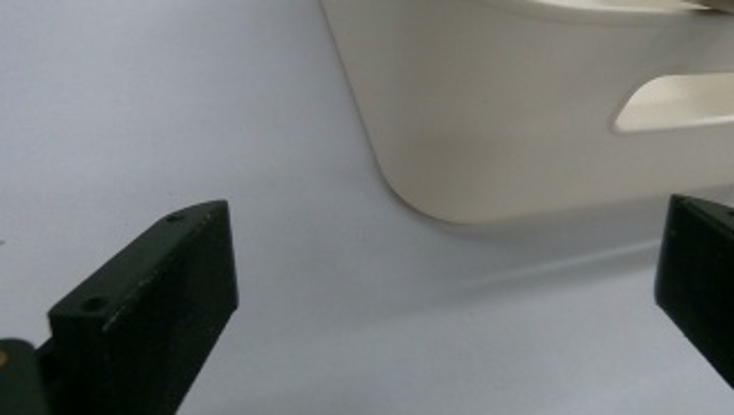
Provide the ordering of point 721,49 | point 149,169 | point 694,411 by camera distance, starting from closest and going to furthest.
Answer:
point 721,49 → point 694,411 → point 149,169

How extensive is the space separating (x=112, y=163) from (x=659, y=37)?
18.2 cm

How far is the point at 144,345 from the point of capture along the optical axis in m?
0.07

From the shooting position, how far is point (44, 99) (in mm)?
202

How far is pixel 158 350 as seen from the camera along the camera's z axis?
0.07m

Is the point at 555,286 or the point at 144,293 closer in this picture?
the point at 144,293

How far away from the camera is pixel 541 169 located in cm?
15.9

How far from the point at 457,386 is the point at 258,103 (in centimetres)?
14.0

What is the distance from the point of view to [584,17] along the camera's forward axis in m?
0.11

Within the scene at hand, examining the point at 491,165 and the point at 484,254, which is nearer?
the point at 491,165

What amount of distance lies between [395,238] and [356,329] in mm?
38

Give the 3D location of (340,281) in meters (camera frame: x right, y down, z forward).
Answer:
(-0.008, 0.025, 0.167)

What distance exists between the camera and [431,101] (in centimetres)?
14.1

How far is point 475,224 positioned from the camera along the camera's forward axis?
0.19 m

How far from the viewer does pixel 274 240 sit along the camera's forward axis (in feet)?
0.57

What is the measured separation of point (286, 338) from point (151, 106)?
117 mm

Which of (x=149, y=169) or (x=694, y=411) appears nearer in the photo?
(x=694, y=411)

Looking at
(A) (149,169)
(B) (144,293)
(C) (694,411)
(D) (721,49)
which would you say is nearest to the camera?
(B) (144,293)

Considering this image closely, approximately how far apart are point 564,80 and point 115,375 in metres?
0.12

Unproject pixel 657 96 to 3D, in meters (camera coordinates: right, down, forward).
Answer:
(0.155, -0.059, 0.252)

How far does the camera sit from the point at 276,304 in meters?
0.16

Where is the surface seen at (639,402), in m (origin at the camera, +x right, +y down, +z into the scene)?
(0.085, 0.061, 0.151)
